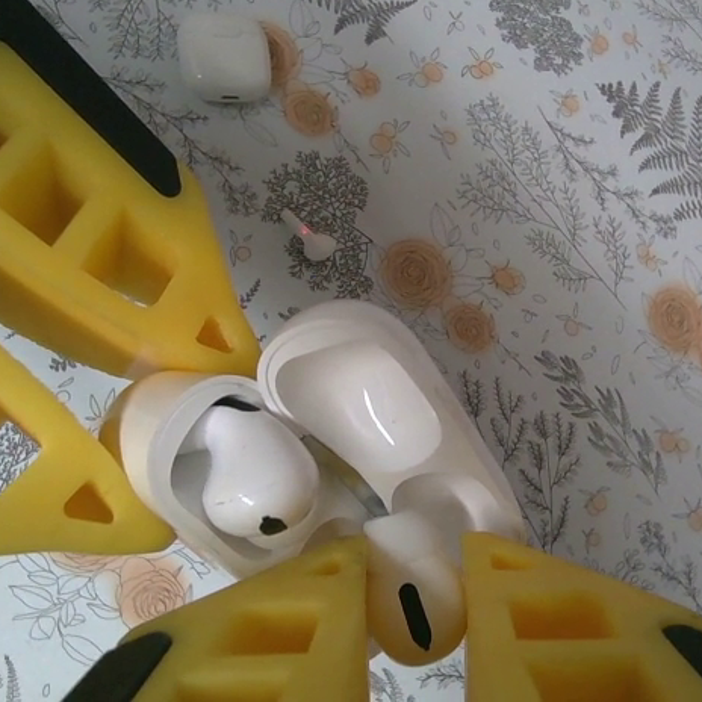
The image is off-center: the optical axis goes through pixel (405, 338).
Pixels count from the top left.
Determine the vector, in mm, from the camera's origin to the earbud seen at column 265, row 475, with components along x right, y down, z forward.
[-17, 17, 73]
